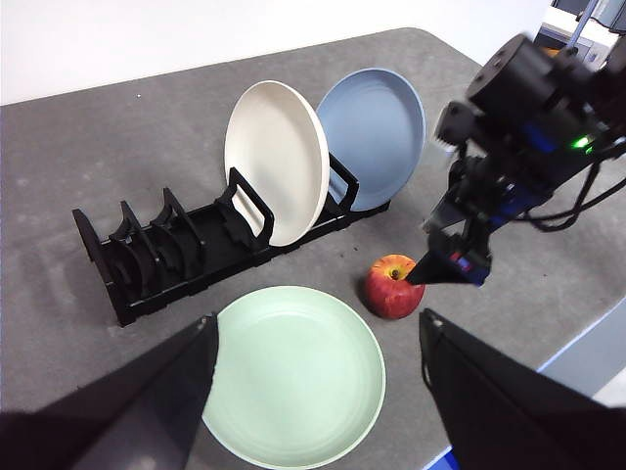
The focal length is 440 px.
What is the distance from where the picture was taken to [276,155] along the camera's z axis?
574mm

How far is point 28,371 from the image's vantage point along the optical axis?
17.72 inches

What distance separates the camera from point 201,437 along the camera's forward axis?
0.432 meters

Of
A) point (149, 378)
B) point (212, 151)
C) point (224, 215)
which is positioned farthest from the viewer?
point (212, 151)

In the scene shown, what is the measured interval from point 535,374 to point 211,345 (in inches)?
3.13

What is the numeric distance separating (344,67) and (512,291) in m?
0.592

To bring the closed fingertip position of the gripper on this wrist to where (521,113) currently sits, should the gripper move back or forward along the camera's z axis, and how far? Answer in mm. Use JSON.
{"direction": "forward", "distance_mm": 225}

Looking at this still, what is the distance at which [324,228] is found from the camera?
618 mm

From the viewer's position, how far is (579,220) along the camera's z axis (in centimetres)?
71.5

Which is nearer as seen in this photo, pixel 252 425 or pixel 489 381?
pixel 489 381

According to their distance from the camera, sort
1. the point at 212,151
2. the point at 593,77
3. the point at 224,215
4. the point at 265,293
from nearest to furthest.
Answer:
1. the point at 593,77
2. the point at 265,293
3. the point at 224,215
4. the point at 212,151

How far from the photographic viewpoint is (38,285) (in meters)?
0.516

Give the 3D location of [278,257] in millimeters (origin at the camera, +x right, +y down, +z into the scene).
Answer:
(-56, 29, 592)

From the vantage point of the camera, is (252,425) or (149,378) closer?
(149,378)

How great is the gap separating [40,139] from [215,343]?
0.701m

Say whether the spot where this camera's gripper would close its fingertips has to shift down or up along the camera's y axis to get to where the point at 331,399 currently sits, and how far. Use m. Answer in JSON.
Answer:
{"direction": "down", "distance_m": 0.144}

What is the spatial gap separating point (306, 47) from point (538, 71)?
28.77 inches

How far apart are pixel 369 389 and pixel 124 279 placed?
305mm

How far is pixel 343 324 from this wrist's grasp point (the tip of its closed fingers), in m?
0.388

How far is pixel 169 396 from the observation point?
0.097 m

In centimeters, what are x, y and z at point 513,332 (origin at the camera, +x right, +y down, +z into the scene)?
(24.2, 12.2, 56.0)

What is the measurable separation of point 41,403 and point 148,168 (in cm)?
35.5

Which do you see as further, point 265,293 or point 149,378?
point 265,293

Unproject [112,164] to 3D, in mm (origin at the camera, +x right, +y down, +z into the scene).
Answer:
(-308, -105, 664)

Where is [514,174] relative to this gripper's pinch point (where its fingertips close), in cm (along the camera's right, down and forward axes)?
(16.9, -8.0, 25.6)

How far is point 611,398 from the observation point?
52.1cm

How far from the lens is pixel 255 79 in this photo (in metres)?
0.873
